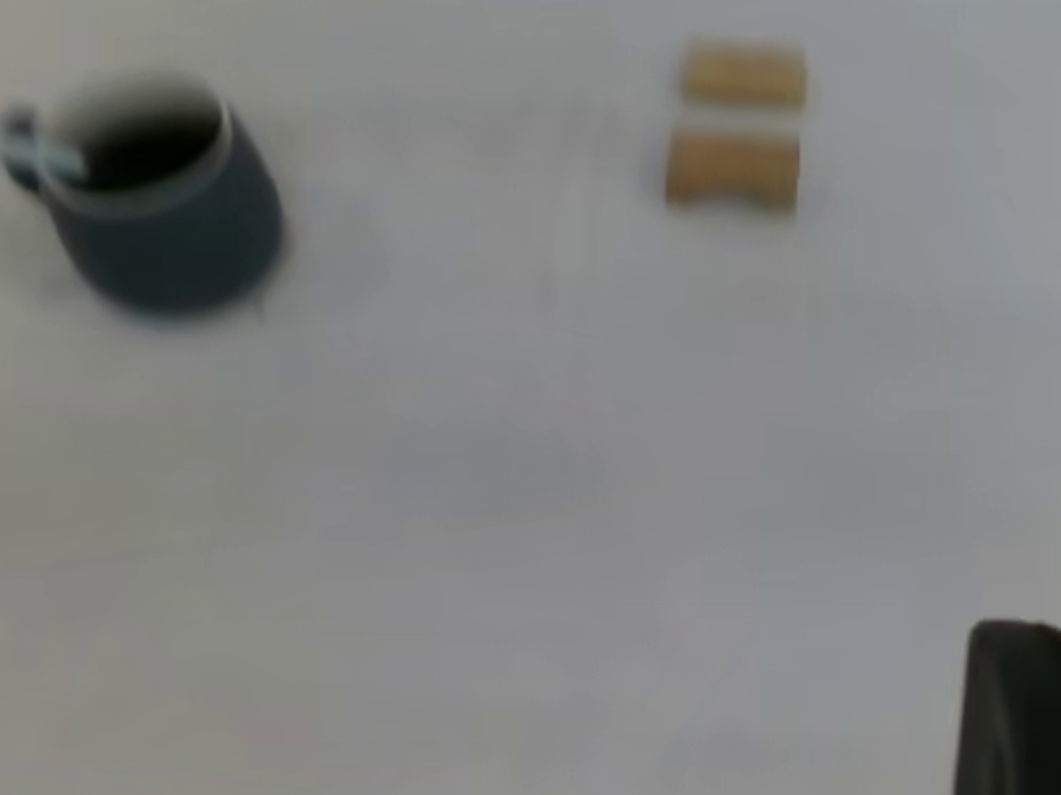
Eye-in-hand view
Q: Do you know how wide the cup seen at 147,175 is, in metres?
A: It's about 0.111 m across.
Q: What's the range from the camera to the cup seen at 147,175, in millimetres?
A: Its depth is about 605 mm.
